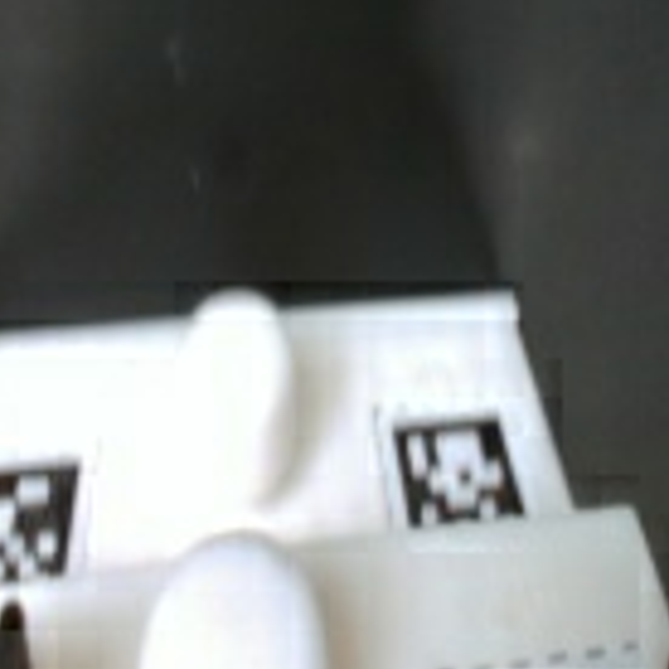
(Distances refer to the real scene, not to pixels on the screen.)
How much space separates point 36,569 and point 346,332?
0.204ft

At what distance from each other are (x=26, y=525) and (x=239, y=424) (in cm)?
3.8

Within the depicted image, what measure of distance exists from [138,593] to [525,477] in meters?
0.072

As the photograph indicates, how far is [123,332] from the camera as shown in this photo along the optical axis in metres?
0.150

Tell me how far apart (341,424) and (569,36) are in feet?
0.190

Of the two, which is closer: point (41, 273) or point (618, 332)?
point (41, 273)

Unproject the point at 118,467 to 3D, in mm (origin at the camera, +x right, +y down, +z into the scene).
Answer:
(-38, 13, 134)

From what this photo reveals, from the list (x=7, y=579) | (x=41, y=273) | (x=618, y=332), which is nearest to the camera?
(x=7, y=579)

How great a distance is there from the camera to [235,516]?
0.129m

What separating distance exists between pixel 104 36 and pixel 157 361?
3.7 cm

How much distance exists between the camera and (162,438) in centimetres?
13.7

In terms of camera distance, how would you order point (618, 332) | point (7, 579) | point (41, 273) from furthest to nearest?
point (618, 332) → point (41, 273) → point (7, 579)

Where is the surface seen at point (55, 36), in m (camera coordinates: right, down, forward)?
(-0.048, -0.029, 0.128)

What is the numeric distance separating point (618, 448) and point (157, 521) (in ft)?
0.351

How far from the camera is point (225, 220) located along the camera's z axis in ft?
0.476

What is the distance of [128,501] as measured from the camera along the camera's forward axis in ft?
0.428

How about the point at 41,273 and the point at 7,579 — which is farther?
the point at 41,273

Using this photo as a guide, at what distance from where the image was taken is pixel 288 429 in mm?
128

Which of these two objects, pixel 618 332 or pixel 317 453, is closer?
pixel 317 453

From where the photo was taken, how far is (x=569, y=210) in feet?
0.508

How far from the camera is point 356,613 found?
0.097 metres

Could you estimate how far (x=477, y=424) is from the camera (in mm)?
143

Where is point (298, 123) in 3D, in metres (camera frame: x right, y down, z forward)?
(-0.007, -0.022, 0.140)
